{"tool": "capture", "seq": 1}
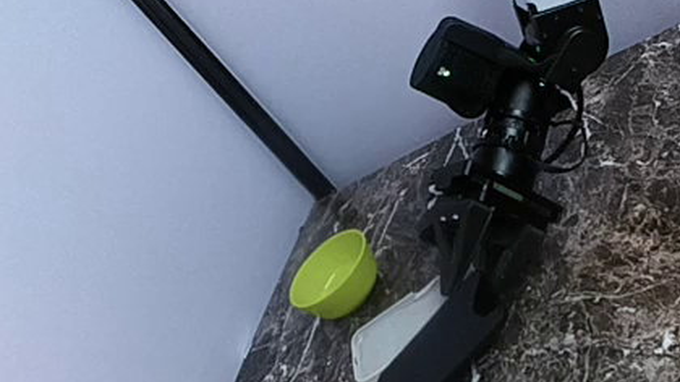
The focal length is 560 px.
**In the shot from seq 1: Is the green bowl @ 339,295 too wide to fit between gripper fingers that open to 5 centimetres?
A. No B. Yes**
B. Yes

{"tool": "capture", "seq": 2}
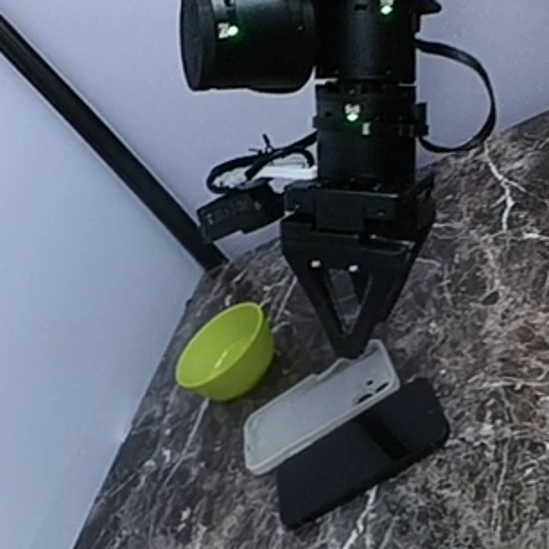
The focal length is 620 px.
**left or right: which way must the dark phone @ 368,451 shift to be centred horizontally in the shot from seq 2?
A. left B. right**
A. left

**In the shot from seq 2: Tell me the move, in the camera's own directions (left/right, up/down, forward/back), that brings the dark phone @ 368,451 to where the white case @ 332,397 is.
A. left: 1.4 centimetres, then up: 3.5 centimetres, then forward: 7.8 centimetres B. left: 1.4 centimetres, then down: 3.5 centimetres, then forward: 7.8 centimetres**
A. left: 1.4 centimetres, then up: 3.5 centimetres, then forward: 7.8 centimetres

